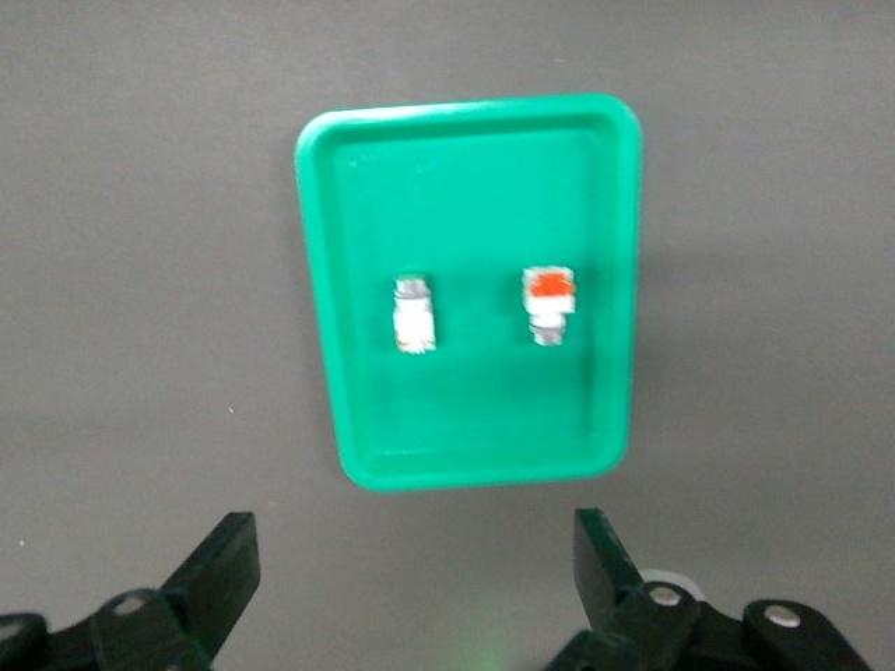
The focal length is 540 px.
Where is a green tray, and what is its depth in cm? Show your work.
Position in the image: (464, 195)
Edge pixels: (464, 102), (490, 484)
Size in the image = sqrt((490 - 464)^2 + (484 - 102)^2) = 383 px
True size ≈ 33.2 cm
Distance from the camera = focal length * true size / size in the image = 540 * 33.2 / 383 = 46.8 cm
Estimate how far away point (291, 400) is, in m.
0.507
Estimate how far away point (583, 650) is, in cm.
8.4
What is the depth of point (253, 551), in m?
0.149
